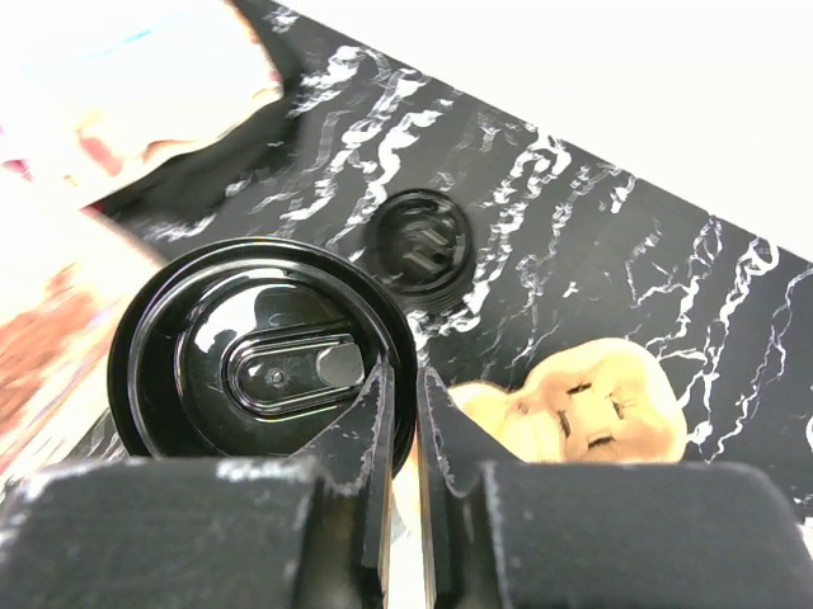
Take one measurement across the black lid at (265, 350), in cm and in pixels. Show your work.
True span ≈ 8.5 cm
Edge pixels: (114, 341), (415, 359)
Span in the image = √((415 - 114)² + (359 - 341)²) = 302 px
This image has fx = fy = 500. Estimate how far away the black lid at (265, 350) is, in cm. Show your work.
Distance = focal length · true span / span in the image = 500 · 8.5 / 302 = 14.1 cm
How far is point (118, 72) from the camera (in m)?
0.495
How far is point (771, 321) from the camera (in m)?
0.429
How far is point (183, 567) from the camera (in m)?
0.030
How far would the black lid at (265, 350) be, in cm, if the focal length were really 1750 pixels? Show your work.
Distance = focal length · true span / span in the image = 1750 · 8.5 / 302 = 49.3 cm
